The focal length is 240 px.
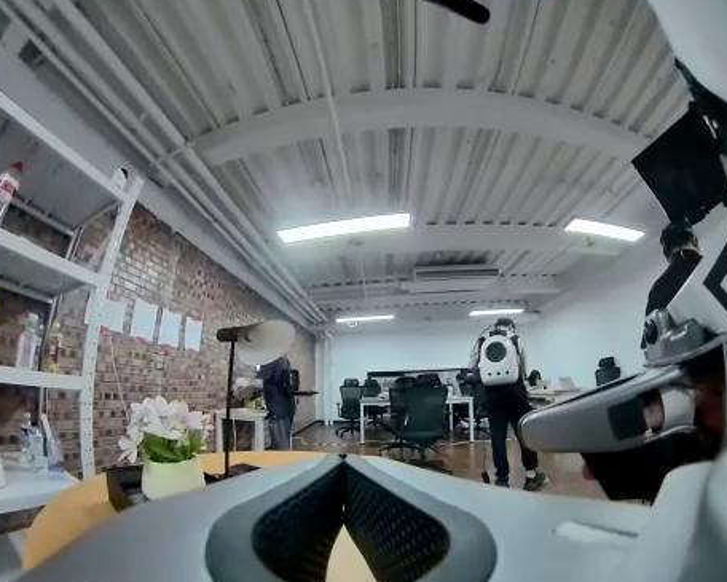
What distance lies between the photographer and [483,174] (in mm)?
2309

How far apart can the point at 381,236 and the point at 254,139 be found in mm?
1843

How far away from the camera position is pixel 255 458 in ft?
2.352

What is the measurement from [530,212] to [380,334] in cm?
347.2

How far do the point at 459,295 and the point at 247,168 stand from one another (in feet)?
13.712

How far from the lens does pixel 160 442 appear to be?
0.885 feet

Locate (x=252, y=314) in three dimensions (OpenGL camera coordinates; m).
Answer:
(-1.493, -0.291, -3.038)

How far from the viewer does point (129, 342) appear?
119.9cm

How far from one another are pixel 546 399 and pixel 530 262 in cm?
235.5

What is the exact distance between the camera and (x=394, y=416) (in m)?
2.734

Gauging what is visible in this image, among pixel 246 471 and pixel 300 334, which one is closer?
pixel 246 471

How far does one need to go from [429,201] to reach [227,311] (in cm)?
258.6

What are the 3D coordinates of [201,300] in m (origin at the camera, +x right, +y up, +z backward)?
(-1.575, -0.043, -2.067)

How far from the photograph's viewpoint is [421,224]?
120.73 inches

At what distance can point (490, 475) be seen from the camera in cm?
189.5

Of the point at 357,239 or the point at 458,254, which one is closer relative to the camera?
the point at 357,239

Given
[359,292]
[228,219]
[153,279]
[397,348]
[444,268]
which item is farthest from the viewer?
[397,348]

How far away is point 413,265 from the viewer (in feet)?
13.220

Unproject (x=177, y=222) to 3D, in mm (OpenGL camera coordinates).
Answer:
(-1644, 693, -1833)

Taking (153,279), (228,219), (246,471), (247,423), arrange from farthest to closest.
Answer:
(247,423), (228,219), (153,279), (246,471)

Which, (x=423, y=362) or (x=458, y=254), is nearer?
(x=458, y=254)

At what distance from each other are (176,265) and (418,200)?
98.97 inches

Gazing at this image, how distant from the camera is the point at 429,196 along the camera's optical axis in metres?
2.629
